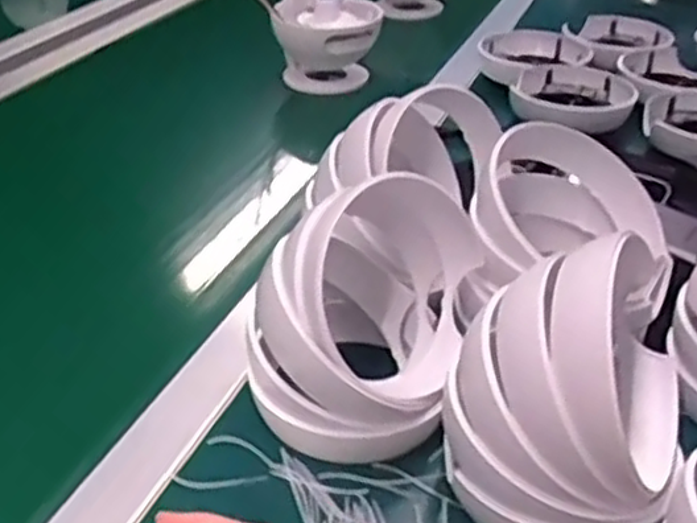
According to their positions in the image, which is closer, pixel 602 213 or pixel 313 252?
pixel 313 252

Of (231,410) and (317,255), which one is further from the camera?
(231,410)

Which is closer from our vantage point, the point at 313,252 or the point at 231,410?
the point at 313,252

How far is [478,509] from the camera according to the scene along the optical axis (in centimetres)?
41.5

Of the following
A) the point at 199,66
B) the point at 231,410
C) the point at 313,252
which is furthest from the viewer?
the point at 199,66

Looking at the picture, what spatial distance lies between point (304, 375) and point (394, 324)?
0.106m

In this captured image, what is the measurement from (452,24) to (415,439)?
101.7 cm

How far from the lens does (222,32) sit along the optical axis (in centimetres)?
88.6

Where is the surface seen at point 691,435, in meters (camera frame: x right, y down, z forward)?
(0.193, 0.098, 0.494)

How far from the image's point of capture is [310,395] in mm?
432

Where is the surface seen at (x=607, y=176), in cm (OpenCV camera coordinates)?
(16.1, -5.3, 53.7)

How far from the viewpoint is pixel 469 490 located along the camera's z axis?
0.415 m

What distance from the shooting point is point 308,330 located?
42.0 cm

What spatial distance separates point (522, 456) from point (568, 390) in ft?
0.131

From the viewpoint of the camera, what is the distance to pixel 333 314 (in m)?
0.535

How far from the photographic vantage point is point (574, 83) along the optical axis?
0.869 metres

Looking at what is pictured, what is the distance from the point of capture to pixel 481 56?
91.1 centimetres

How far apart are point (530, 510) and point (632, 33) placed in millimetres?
786

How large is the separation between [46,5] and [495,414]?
1.390m

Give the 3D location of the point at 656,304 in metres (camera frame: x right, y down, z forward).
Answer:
(0.179, 0.025, 0.506)

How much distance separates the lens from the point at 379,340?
530 mm

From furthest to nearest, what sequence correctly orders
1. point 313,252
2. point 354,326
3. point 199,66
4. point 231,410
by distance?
point 199,66 → point 354,326 → point 231,410 → point 313,252

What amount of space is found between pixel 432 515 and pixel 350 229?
0.179m
